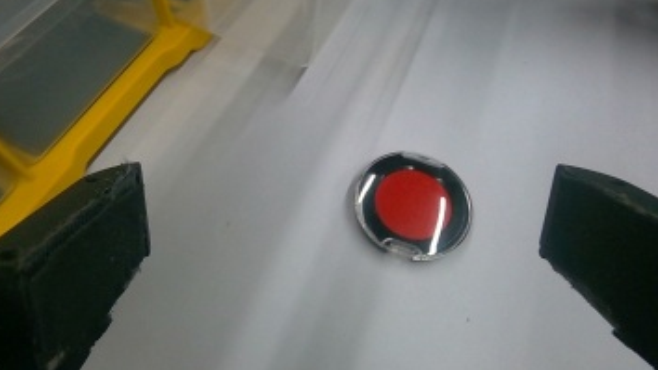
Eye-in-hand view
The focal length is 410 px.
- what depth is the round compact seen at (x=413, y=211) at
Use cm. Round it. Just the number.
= 21
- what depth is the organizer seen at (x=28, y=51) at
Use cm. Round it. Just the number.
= 18
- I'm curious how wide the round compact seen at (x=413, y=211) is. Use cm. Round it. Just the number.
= 6
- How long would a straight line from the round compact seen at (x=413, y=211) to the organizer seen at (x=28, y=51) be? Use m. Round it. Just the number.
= 0.20
